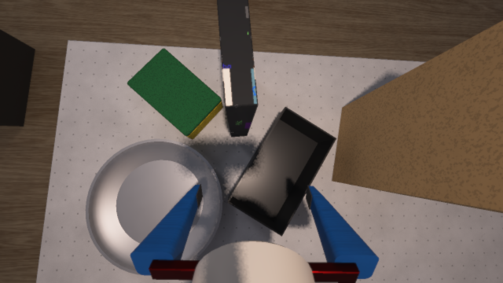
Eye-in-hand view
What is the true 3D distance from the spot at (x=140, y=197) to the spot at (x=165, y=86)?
About 14.9 cm.

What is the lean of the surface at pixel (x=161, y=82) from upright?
About 90 deg.

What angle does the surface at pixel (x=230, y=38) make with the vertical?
About 90 deg.

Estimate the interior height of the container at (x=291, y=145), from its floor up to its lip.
About 5.1 cm.

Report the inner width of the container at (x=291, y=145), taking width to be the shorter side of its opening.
About 6.8 cm.

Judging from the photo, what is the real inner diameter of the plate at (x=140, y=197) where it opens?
About 15.9 cm.

